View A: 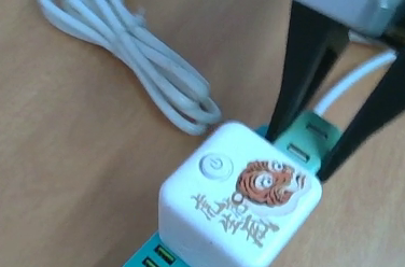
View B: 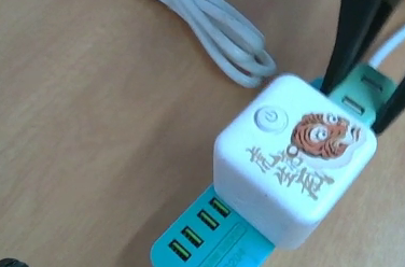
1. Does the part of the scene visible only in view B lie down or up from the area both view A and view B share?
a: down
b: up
a
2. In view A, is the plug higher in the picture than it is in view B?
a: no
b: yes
a
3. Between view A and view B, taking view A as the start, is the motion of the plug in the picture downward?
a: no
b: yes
a
